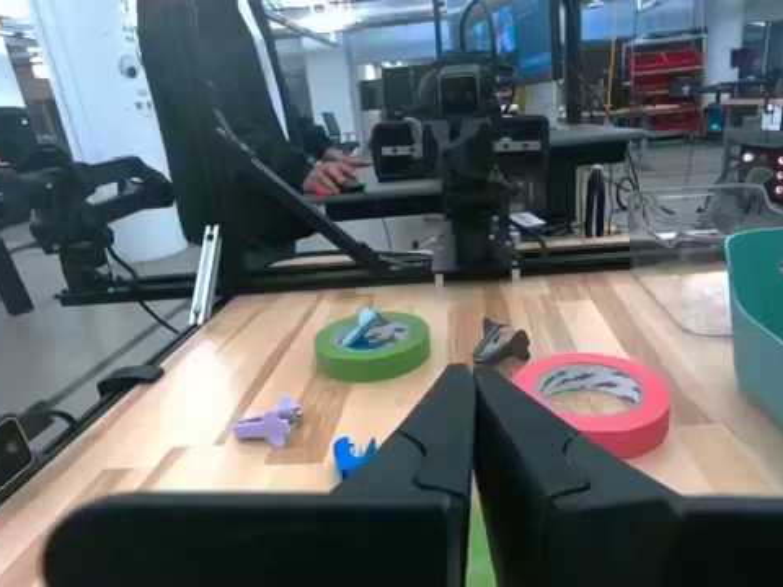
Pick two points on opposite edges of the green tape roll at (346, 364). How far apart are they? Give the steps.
Actual span ≈ 10.9 cm
Opposite edges: (317, 355), (427, 340)
Apparent span = √((427 - 317)² + (355 - 340)²) = 111 px
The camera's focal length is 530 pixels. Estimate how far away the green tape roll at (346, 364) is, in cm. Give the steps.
Distance from the camera = focal length · actual span / apparent span = 530 · 10.9 / 111 = 52.0 cm
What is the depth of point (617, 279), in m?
0.702
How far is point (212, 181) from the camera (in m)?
0.731
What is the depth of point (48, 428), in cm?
46.1
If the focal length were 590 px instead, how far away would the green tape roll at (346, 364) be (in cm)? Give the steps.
Distance from the camera = focal length · actual span / apparent span = 590 · 10.9 / 111 = 57.9 cm
